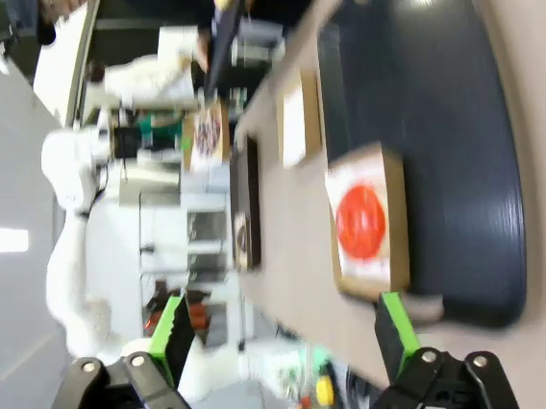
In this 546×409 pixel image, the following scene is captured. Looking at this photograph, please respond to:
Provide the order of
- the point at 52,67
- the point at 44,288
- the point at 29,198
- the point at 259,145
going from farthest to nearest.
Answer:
1. the point at 52,67
2. the point at 44,288
3. the point at 29,198
4. the point at 259,145

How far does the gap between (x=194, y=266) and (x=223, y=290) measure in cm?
45.5

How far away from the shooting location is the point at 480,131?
9.75 inches

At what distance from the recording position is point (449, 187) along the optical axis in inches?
11.28

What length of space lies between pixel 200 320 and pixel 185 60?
2859 millimetres

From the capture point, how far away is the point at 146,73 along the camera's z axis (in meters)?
2.147

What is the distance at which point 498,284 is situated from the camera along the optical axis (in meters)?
0.232

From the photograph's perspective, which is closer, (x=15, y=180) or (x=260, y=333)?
(x=15, y=180)

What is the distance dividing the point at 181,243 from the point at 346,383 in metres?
3.613

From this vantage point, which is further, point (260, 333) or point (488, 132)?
point (260, 333)

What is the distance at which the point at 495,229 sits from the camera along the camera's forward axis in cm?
23.7

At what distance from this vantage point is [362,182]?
38.0cm

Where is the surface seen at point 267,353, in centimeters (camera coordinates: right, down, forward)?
(-1.6, 45.1, 99.0)

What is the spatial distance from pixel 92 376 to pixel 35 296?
3549 mm

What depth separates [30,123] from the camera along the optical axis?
8.753ft

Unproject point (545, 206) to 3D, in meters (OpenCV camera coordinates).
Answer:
(0.193, 0.002, 0.194)

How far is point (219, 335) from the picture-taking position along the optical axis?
159.03 inches

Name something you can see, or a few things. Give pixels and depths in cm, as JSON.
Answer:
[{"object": "red donut", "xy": [360, 223], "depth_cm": 38.0}]
